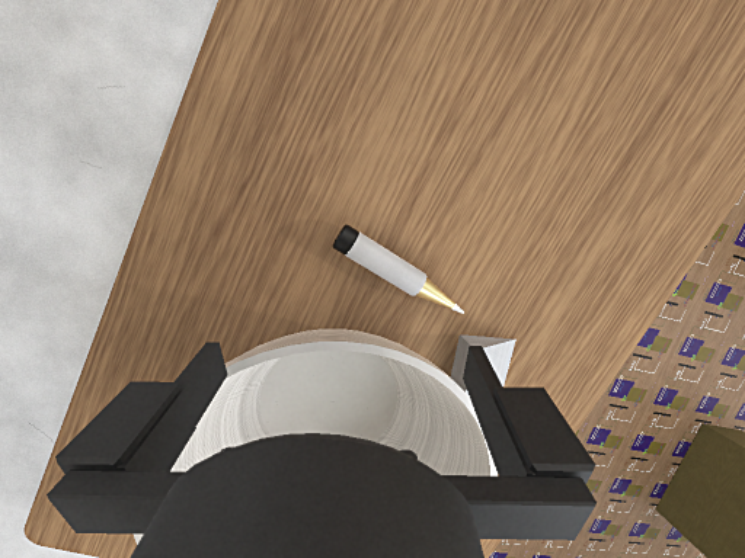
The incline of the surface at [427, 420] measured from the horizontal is 64°.
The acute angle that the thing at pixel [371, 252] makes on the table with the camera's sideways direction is 33°.
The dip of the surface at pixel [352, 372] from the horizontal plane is 0°.
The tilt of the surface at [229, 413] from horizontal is 64°.
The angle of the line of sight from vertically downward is 15°.
